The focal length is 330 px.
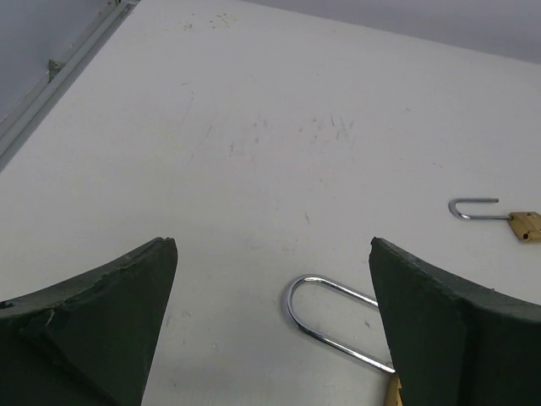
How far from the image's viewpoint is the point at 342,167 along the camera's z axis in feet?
1.016

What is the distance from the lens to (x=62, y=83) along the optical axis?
347 millimetres

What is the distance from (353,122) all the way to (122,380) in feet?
1.043

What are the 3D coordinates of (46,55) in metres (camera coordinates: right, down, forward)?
(-0.269, -0.181, 0.394)

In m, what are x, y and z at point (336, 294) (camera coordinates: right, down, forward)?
(0.046, 0.063, 0.236)

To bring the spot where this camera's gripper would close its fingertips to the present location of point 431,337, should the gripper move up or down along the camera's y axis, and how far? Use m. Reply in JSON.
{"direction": "down", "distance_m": 0.018}

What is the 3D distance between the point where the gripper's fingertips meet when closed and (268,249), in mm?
101

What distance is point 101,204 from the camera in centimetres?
25.1

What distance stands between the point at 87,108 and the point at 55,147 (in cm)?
5.3

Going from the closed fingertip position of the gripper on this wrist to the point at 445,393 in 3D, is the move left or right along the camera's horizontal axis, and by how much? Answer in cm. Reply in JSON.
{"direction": "right", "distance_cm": 4.4}

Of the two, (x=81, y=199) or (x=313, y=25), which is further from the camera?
(x=313, y=25)

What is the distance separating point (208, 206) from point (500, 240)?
0.827 feet

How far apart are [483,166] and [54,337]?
38.6 centimetres

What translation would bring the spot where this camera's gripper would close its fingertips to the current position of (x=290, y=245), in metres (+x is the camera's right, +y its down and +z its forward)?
(0.015, 0.012, 0.104)

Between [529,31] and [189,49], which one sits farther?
[529,31]

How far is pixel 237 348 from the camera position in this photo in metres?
0.206

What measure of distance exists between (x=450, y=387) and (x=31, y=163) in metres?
0.310

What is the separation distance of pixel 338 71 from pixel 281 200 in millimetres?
217

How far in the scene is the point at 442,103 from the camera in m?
0.395

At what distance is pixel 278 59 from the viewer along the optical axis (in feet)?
1.312

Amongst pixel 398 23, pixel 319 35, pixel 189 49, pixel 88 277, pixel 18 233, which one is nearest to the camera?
pixel 88 277

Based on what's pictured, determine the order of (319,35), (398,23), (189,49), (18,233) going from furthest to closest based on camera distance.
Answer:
(398,23), (319,35), (189,49), (18,233)

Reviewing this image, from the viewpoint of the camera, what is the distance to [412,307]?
0.337 feet

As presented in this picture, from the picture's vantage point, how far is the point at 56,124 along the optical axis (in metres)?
0.291

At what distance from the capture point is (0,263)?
215mm

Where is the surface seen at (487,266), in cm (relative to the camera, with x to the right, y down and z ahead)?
(17.7, 4.9, 26.8)

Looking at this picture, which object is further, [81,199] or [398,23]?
[398,23]
